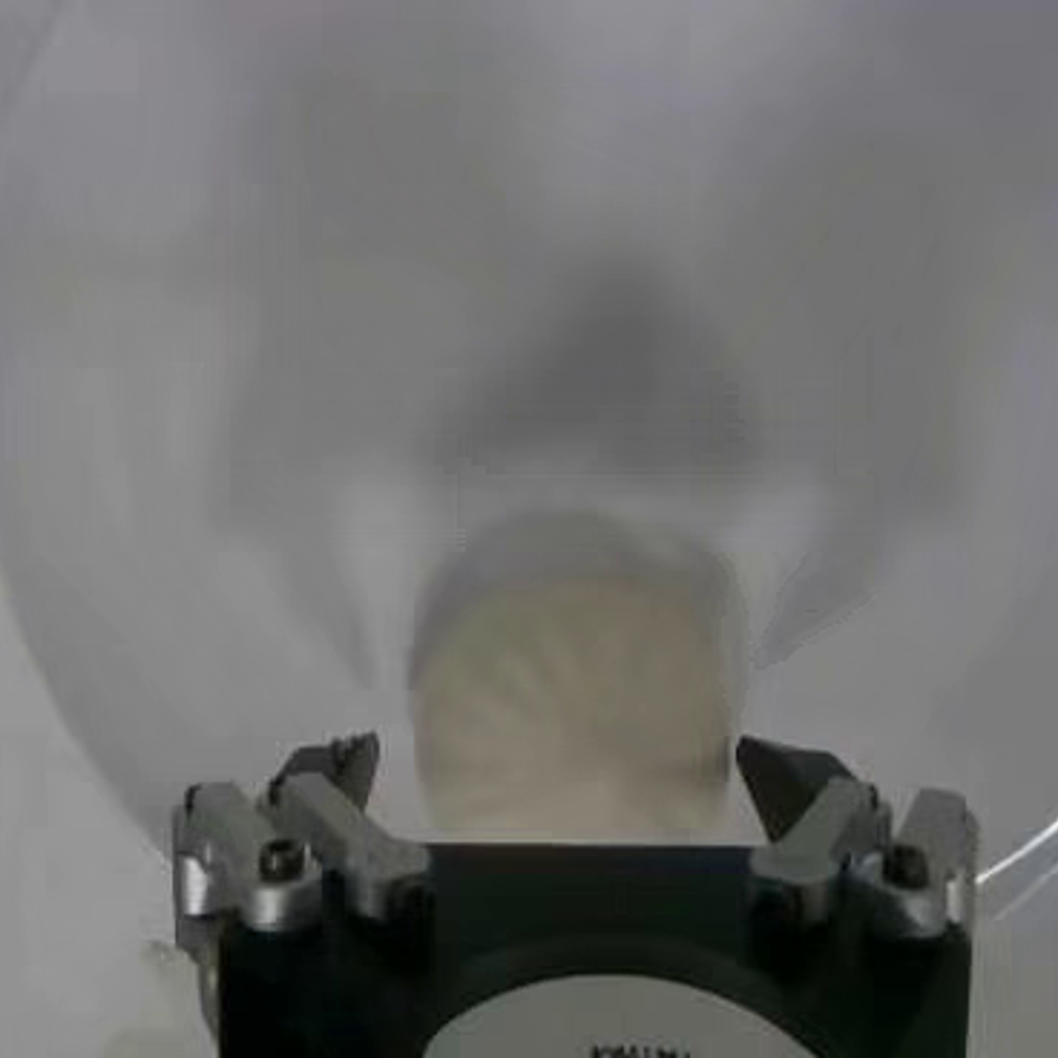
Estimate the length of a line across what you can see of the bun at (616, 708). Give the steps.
True size ≈ 8.0 cm
Endpoints: (418, 708), (734, 708)
Size in the image = 734 - 418 = 316 px
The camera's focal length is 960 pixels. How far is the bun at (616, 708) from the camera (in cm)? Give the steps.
Distance = focal length × true size / size in the image = 960 × 8.0 / 316 = 24.3 cm
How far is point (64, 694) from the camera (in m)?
0.235
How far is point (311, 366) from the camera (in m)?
0.236
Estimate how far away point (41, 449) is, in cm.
22.6
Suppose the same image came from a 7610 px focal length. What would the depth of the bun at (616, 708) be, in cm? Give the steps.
Distance = focal length × true size / size in the image = 7610 × 8.0 / 316 = 192.7 cm
